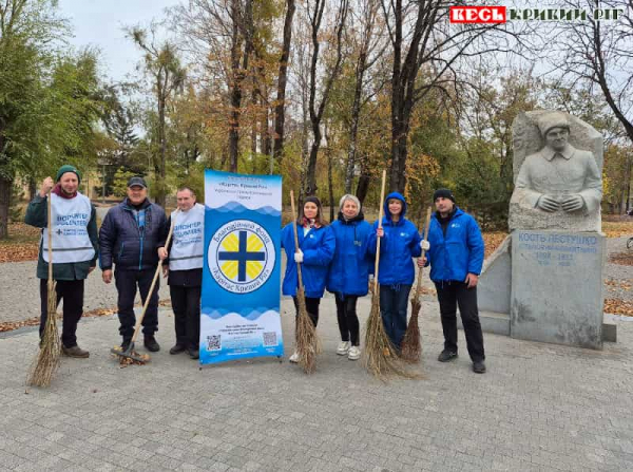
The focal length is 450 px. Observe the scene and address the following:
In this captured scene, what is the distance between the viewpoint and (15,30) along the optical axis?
15508 millimetres

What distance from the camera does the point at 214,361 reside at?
4203 mm

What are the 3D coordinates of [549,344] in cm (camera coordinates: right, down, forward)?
(266, 124, 512)

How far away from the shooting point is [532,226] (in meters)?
5.35

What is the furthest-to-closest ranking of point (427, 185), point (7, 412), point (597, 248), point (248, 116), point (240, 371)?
point (427, 185)
point (248, 116)
point (597, 248)
point (240, 371)
point (7, 412)

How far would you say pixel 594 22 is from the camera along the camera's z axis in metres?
10.9

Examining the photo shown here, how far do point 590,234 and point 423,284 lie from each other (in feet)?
16.8

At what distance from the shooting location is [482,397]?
11.9 ft

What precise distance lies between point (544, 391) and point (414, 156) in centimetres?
1640

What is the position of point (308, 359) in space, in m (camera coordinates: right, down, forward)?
(-0.07, 1.13, 4.12)

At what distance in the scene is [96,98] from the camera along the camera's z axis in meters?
27.7

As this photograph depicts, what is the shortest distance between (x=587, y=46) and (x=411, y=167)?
8.60 m

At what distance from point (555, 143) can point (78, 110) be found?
1871 centimetres

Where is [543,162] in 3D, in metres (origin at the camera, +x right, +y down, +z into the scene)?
(2.72, -0.88, 5.38)

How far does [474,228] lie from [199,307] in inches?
110

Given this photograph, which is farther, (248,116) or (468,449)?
(248,116)

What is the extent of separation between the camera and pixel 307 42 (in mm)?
18188

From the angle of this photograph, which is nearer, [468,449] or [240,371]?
[468,449]

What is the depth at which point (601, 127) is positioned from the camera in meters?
18.5

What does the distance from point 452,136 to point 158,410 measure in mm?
19799

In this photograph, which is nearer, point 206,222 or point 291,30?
point 206,222

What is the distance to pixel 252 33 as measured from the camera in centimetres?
1444

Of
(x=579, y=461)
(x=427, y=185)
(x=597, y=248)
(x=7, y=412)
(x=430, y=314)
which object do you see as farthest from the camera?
(x=427, y=185)
